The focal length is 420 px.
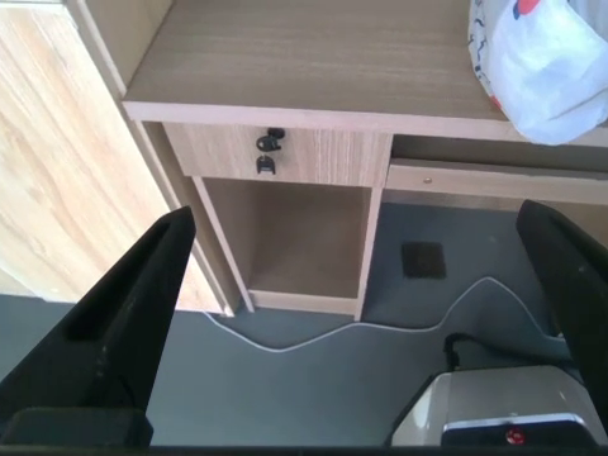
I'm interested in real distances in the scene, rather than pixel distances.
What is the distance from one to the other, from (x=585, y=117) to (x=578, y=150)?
13.8 centimetres

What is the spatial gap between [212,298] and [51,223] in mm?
352

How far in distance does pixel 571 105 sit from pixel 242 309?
0.88 meters

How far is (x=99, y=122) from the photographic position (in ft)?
1.72

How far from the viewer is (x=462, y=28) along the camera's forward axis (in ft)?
1.82

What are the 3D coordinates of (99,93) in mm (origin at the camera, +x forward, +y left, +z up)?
(487, 235, 155)

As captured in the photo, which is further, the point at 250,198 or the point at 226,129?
the point at 250,198

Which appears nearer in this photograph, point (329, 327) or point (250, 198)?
point (250, 198)

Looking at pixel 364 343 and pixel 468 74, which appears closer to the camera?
pixel 468 74

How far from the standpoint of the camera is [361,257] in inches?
34.01

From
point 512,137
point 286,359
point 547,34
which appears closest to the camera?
point 547,34

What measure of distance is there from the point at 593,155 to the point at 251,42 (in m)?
0.47

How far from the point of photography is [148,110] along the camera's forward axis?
50.0 cm

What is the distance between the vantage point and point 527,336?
1.03 metres

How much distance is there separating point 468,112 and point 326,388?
73.7 cm

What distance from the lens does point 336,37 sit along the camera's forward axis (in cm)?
55.3

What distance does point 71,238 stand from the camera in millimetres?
774

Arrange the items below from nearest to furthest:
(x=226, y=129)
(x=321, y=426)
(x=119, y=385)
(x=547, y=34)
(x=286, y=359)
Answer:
(x=119, y=385) → (x=547, y=34) → (x=226, y=129) → (x=321, y=426) → (x=286, y=359)

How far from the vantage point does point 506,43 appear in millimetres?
396

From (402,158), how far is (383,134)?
0.07m

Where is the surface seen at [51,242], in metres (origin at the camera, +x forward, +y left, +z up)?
(0.796, 0.477, -0.028)

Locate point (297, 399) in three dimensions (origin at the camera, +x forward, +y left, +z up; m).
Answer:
(0.972, 0.018, -0.402)

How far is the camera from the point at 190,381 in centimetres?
100.5
